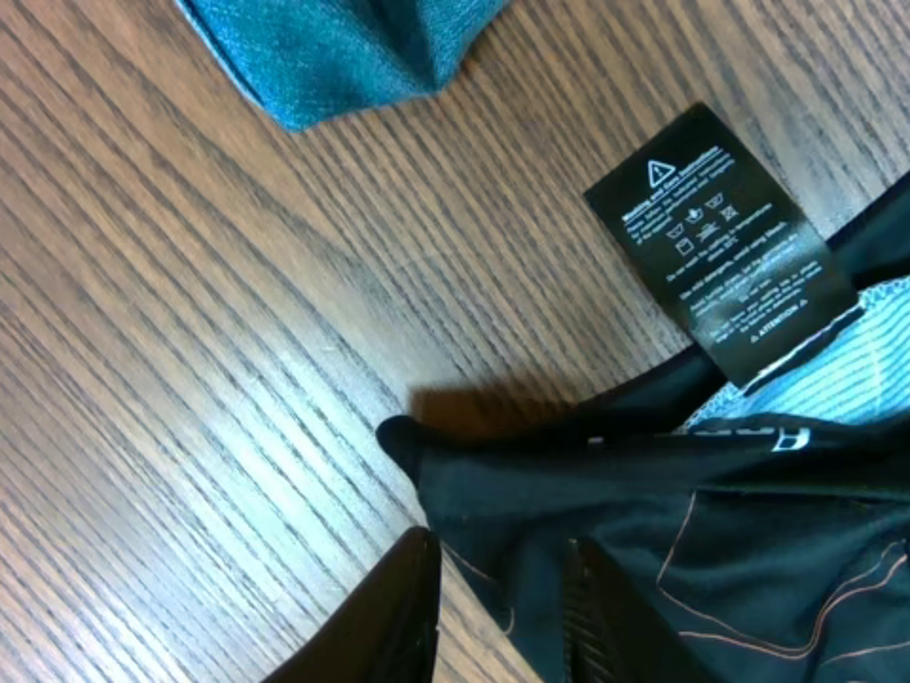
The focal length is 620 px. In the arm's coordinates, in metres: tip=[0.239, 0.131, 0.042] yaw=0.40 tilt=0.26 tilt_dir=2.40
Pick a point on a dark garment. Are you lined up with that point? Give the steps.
Dark garment: pixel (884, 553)
Spot straight below the gripper: (524, 439)
Error right in the picture ≈ 0.084 m
Error up in the picture ≈ -0.024 m
Picture right, in the arm's axes = (cos(yaw), sin(yaw)) = (cos(0.40), sin(0.40)) = (0.921, 0.389)
Picture up, in the arm's axes = (-sin(yaw), cos(yaw)) = (-0.389, 0.921)
Move = error right × picture right + error up × picture up = 0.084 × (0.921, 0.389) + (-0.024) × (-0.389, 0.921) = (0.087, 0.011) m
New position = tip + move = (0.239, 0.131) + (0.087, 0.011) = (0.326, 0.142) m
Length of the move = √(0.087² + 0.011²) = 0.088 m
Lined up (within 0.02 m)? 0.088 ≥ 0.02, so no
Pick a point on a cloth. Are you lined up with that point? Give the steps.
Cloth: pixel (323, 57)
Spot straight below the gripper: (524, 439)
Error right in the picture ≈ -0.035 m
Error up in the picture ≈ 0.078 m
Picture right, in the arm's axes = (cos(yaw), sin(yaw)) = (cos(0.40), sin(0.40)) = (0.921, 0.389)
Picture up, in the arm's axes = (-sin(yaw), cos(yaw)) = (-0.389, 0.921)
Move = error right × picture right + error up × picture up = -0.035 × (0.921, 0.389) + 0.078 × (-0.389, 0.921) = (-0.063, 0.058) m
New position = tip + move = (0.239, 0.131) + (-0.063, 0.058) = (0.176, 0.189) m
Length of the move = √((-0.063)² + 0.058²) = 0.086 m
Lined up (within 0.02 m)? 0.086 ≥ 0.02, so no
